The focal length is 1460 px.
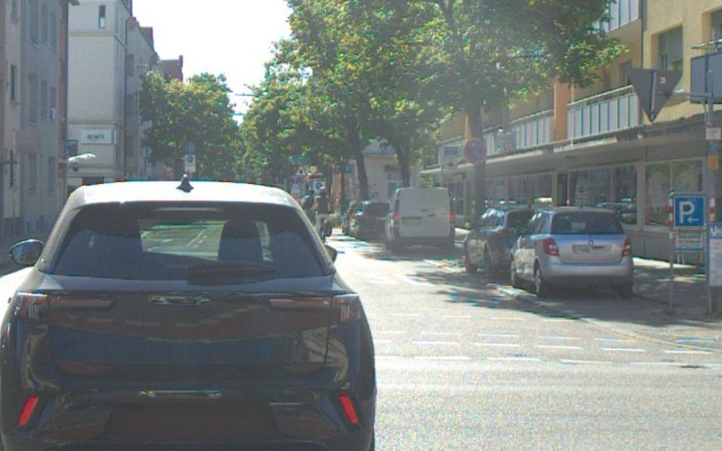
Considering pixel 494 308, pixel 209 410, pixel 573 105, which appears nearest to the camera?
pixel 209 410

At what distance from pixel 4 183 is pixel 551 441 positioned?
40669mm

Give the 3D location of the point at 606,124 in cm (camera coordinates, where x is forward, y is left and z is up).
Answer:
(4317, -714, 280)

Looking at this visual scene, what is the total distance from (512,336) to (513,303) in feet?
20.1

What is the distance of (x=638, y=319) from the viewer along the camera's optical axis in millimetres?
20252

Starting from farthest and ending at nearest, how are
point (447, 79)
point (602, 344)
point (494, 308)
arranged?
point (447, 79), point (494, 308), point (602, 344)

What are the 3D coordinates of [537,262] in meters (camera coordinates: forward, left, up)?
(25.81, -3.08, -0.60)

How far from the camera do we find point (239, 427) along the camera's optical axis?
20.5 ft

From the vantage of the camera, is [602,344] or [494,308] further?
[494,308]

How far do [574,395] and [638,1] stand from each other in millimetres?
29901

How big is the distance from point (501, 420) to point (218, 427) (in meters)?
3.83

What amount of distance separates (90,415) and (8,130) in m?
43.8

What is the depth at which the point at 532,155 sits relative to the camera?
5175 centimetres

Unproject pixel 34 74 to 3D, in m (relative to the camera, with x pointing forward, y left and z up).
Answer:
(54.54, 12.38, 5.46)

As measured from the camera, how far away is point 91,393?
20.9 ft

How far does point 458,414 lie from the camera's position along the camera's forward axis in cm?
1006

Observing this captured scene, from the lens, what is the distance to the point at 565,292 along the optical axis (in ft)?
85.9

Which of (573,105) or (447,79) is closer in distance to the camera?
(447,79)

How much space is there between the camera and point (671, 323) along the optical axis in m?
19.9

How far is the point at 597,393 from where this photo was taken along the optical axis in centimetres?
1144

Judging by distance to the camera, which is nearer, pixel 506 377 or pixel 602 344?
pixel 506 377

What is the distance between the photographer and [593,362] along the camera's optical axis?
1394cm

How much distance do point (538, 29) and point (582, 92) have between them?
15.3 metres
